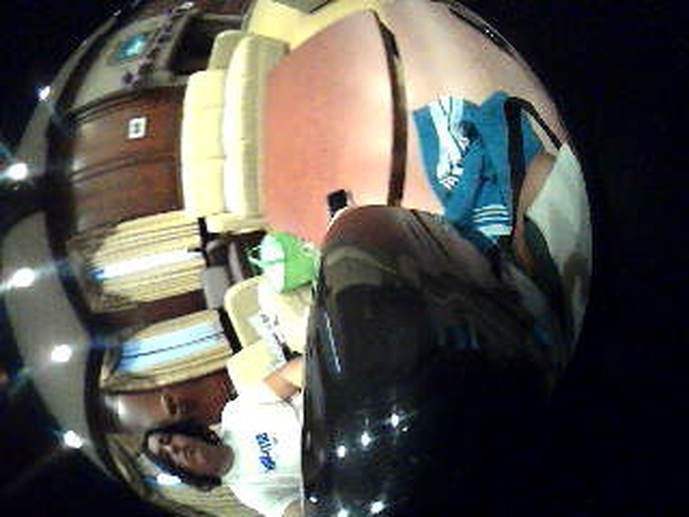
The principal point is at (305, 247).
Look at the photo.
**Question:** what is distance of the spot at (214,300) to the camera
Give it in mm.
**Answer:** ~1909mm

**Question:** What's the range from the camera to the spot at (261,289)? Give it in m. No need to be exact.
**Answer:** ~1.04m

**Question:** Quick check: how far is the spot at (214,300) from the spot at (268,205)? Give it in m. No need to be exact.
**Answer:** ~1.75m

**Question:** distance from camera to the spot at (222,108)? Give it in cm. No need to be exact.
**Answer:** ~119cm

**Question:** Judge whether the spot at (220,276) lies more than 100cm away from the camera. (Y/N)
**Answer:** Y

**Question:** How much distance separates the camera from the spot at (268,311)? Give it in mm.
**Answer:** ~928mm

